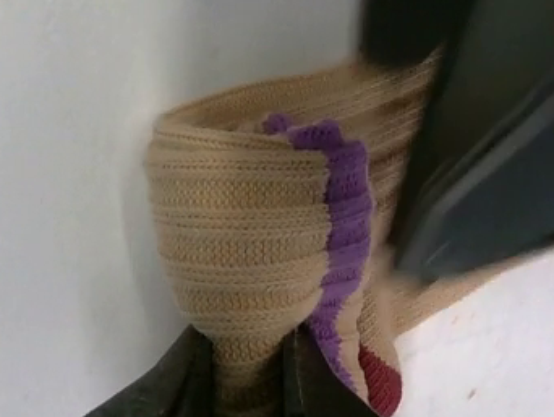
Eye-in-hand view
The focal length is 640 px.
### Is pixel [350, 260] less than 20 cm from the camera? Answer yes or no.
yes

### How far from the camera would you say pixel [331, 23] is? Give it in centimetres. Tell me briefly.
Around 15.3 cm.

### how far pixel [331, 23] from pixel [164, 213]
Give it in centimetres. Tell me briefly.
About 6.5 cm apart.

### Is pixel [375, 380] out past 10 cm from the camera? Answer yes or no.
yes

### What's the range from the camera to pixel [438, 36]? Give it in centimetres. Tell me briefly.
Maybe 13.8 cm.

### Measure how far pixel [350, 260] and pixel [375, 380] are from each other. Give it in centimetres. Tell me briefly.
Around 5.0 cm.

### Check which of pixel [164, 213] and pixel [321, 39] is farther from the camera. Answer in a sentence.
Pixel [321, 39] sits farther back.

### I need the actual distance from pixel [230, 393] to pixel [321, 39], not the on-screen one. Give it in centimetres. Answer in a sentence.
They're about 8.4 cm apart.

